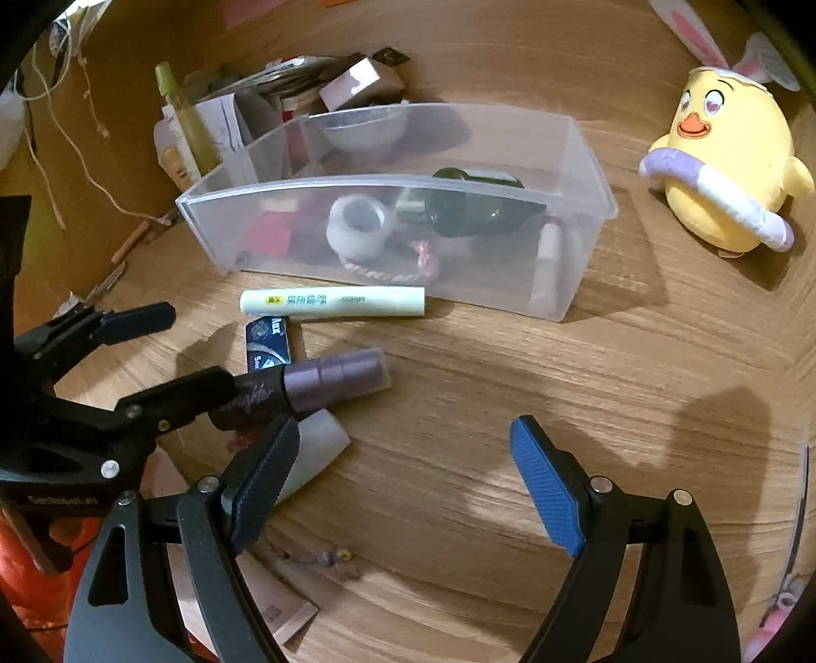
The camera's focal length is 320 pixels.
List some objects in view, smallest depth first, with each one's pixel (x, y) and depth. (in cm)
clear plastic bin: [505, 208]; 11.1 cm
green glass bottle: [451, 213]; 12.3 cm
purple black tube: [307, 387]; 12.8 cm
white tape roll: [359, 227]; 14.7 cm
pale green tube: [326, 302]; 16.3 cm
dark blue small box: [267, 346]; 16.3 cm
small white box: [367, 79]; 24.1 cm

